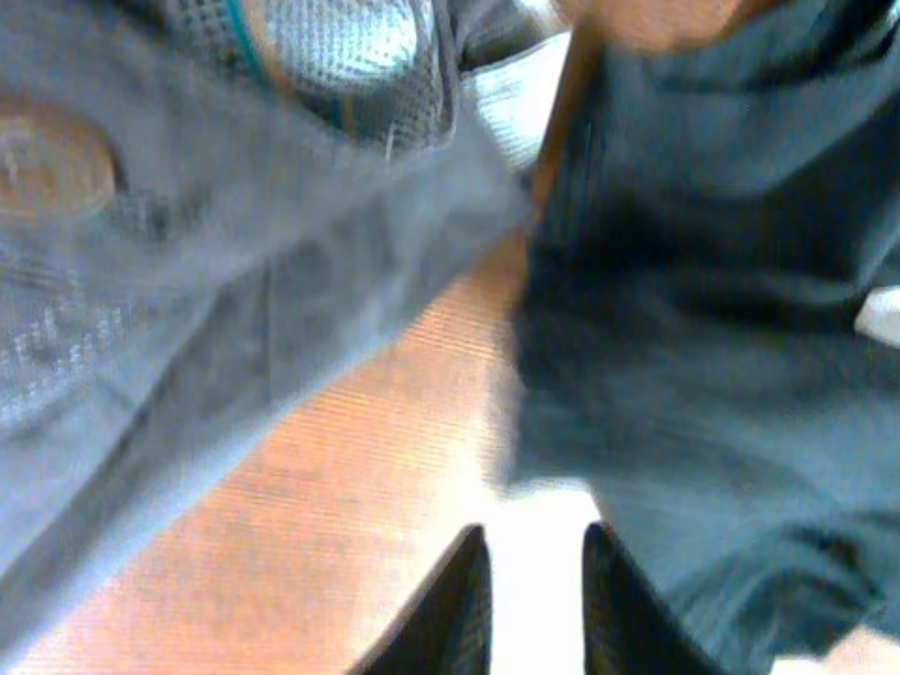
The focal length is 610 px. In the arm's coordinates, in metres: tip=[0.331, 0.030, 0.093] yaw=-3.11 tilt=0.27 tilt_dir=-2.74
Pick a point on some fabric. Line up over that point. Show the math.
Fabric: pixel (825, 319)
Spot straight below the gripper: (457, 331)
Gap right in the image ~ 0.127 m
Gap up in the image ~ -0.003 m
Image right, in the arm's axes = (cos(yaw), sin(yaw)) = (cos(-3.11), sin(-3.11)) = (-1.000, -0.032)
Image up, in the arm's axes = (-sin(yaw), cos(yaw)) = (0.032, -1.000)
Move = gap right * image right + gap up * image up = 0.127 * (-1.000, -0.032) + (-0.003) * (0.032, -1.000) = (-0.127, -0.001) m
Target = tip + move = (0.331, 0.030) + (-0.127, -0.001) = (0.204, 0.029) m
Length of the move = sqrt((-0.127)**2 + (-0.001)**2) = 0.127 m
Lined up already (within 0.02 m)? 0.127 >= 0.02, so no
